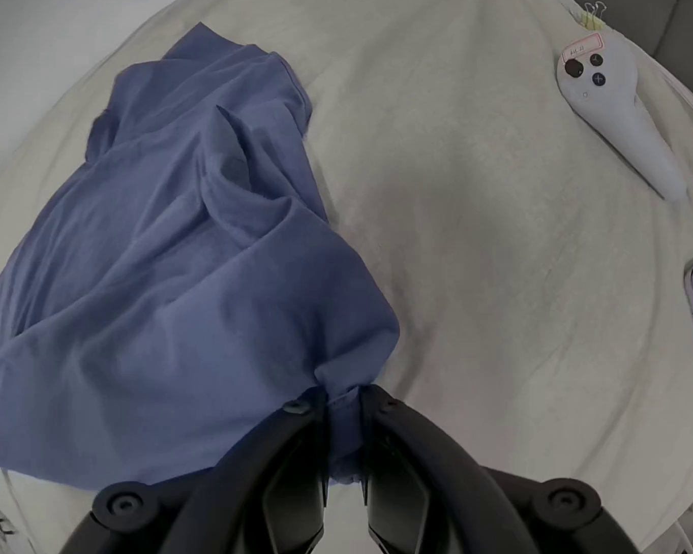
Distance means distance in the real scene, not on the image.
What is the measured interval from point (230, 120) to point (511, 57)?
213 millimetres

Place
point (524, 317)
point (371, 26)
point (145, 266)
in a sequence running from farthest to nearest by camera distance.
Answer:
point (371, 26) → point (145, 266) → point (524, 317)

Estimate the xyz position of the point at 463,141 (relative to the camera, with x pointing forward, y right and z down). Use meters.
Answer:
(0.143, 0.066, -0.076)

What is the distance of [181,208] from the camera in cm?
15.8

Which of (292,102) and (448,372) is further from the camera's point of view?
(292,102)

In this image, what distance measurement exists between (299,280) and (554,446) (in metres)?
0.149

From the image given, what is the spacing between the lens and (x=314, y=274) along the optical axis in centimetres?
13.2

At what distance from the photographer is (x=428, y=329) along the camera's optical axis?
126 millimetres

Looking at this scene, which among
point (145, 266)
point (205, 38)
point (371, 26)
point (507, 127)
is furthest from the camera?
point (205, 38)

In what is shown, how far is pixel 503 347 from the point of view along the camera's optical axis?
118mm

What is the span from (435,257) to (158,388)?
0.177 metres

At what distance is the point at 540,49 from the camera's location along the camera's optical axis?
0.482 ft

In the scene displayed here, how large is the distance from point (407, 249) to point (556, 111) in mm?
146

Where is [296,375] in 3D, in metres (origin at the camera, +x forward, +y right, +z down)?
(0.127, -0.023, 0.046)

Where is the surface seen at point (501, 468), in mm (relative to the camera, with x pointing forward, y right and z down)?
(104, 72, 90)

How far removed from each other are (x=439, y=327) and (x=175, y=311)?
5.48 inches

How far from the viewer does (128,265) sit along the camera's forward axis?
0.525ft

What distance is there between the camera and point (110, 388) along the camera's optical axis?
151 mm

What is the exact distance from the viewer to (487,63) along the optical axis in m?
0.152

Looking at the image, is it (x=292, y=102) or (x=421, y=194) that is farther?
(x=292, y=102)

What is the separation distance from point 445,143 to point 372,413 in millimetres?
140

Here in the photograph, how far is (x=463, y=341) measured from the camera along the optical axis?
0.122 meters

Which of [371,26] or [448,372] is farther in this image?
[371,26]
